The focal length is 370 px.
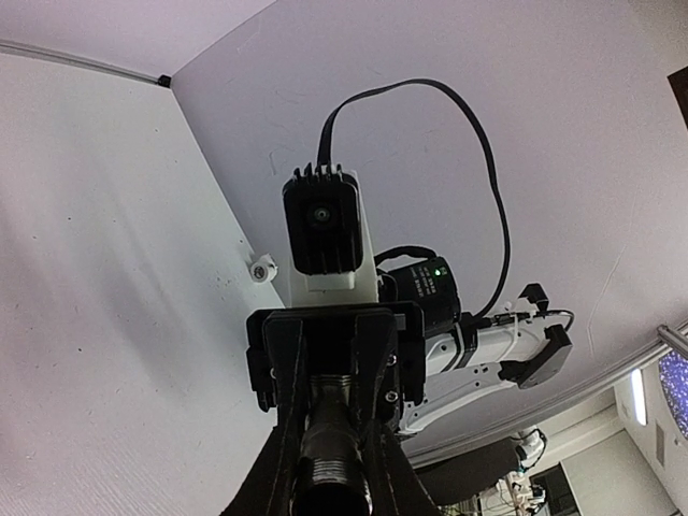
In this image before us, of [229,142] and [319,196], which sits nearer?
[319,196]

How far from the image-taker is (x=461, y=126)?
0.617 metres

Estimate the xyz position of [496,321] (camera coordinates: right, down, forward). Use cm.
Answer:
(17.1, 7.5, 35.8)

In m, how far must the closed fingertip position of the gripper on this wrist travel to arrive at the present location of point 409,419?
0.459

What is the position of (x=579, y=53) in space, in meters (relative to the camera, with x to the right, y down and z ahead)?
(0.474, -0.384, 0.526)

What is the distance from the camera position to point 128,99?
20.58 inches

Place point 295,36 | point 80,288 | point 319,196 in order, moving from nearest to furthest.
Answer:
1. point 319,196
2. point 80,288
3. point 295,36

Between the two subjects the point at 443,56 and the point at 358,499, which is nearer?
the point at 358,499

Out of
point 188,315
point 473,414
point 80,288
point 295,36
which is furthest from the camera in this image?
point 473,414

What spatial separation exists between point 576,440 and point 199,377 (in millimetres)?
6177

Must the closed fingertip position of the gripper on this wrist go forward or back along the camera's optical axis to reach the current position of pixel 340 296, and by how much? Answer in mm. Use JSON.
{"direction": "forward", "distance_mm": 108}

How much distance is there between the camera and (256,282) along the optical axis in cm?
66.3

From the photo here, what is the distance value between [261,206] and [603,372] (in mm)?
843

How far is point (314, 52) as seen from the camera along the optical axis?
0.643 m

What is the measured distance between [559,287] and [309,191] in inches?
26.09

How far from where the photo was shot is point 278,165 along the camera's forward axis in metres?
0.698

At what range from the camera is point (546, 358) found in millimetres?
361

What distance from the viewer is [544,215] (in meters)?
0.615

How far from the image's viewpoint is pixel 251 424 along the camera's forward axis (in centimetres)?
46.4

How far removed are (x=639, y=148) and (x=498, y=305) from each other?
44.4 centimetres

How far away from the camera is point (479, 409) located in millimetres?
727

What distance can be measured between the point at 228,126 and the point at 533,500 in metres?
3.044

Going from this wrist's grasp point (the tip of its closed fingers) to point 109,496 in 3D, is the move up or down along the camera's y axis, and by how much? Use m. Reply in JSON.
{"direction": "down", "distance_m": 0.166}

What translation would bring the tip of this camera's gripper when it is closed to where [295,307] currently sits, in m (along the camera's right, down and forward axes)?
(-0.023, -0.020, 0.113)

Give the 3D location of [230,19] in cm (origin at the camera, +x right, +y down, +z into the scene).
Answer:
(-21.1, -46.8, 61.8)

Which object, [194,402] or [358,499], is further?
[194,402]

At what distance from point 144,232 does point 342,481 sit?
0.464 m
